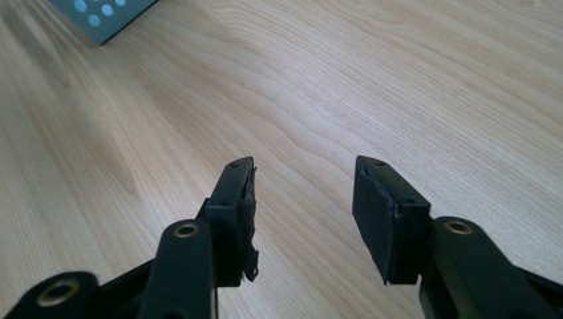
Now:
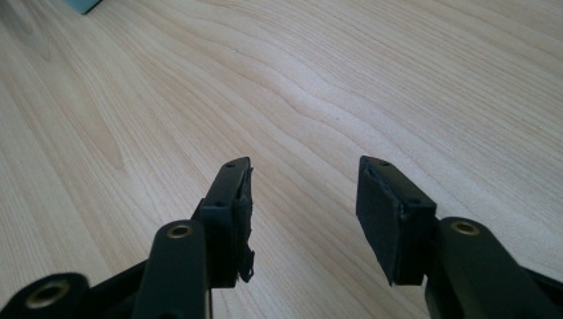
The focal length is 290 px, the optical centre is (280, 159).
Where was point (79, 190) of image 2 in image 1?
[93, 212]
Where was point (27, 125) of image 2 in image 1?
[45, 148]
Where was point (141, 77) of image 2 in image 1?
[153, 106]
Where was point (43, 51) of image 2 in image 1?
[62, 77]
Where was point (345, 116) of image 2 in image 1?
[341, 151]
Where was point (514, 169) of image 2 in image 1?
[491, 206]
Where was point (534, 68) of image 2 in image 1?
[510, 113]
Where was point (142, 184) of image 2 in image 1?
[153, 208]
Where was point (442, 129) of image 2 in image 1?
[428, 166]
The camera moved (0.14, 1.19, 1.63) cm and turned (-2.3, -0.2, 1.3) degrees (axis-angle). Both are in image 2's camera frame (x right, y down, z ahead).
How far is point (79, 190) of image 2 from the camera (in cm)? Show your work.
In image 1: (93, 212)
Lens distortion: small
Without the rotation = (93, 212) rotated by (2.3, 0.2, -1.3) degrees = (97, 204)
Disparity in x = 97 - 79 = 18 px
Pixels from centre = 97 - 280 = -183 px
Depth = (focal length * move right - pixels from centre * move ahead) / disparity = (290 * 0.14 - (-183) * 1.63) / 18 = (40.6 - (-298.29)) / 18 = 338.89 / 18 = 18.8 cm
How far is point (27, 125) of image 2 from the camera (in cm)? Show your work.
In image 1: (45, 148)
Lens distortion: small
Without the rotation = (45, 148) rotated by (2.3, 0.2, -1.3) degrees = (46, 142)
Disparity in x = 46 - 27 = 19 px
Pixels from centre = 46 - 280 = -234 px
Depth = (focal length * move right - pixels from centre * move ahead) / disparity = (290 * 0.14 - (-234) * 1.63) / 19 = (40.6 - (-381.42)) / 19 = 422.02 / 19 = 22.2 cm
